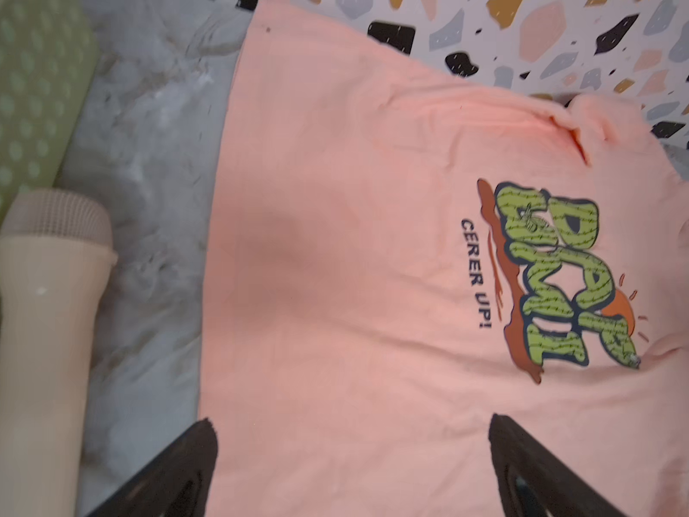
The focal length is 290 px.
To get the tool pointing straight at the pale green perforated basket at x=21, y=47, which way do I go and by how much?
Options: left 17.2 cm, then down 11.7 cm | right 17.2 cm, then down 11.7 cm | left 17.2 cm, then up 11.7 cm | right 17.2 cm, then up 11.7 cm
left 17.2 cm, then up 11.7 cm

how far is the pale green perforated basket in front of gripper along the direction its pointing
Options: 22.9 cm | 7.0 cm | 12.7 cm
12.7 cm

